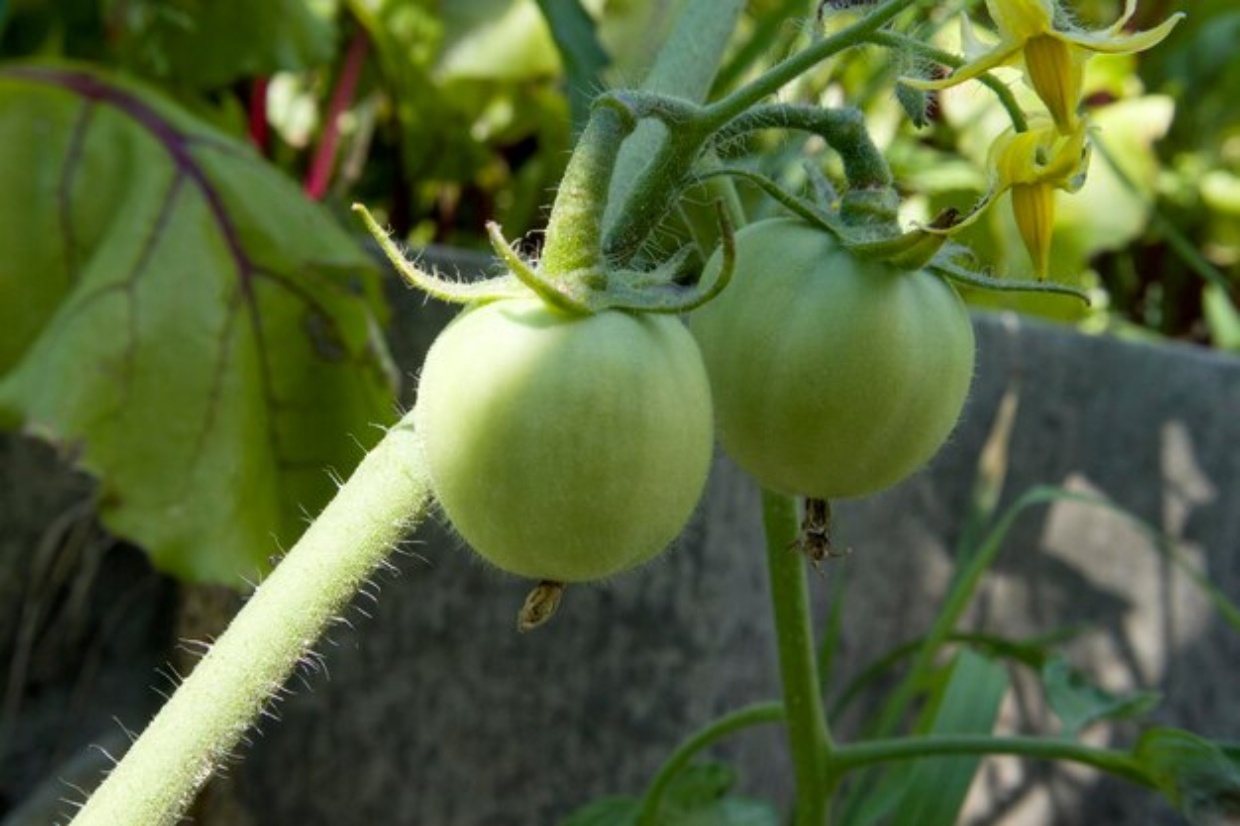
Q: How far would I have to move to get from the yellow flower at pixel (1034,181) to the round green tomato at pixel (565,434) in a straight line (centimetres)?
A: It comes to 8.0 centimeters.
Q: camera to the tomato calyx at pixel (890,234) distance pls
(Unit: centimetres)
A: About 30.6 centimeters.
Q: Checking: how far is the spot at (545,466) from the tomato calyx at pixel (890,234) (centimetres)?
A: Around 6.5 centimeters, point to point.
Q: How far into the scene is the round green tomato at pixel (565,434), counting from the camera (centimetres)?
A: The depth is 27.5 centimeters.
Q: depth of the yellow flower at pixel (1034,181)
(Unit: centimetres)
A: Depth: 30.3 centimeters.
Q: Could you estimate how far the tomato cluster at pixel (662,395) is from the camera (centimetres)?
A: 27.6 centimeters from the camera.
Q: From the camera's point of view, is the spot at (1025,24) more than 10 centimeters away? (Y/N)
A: Y.
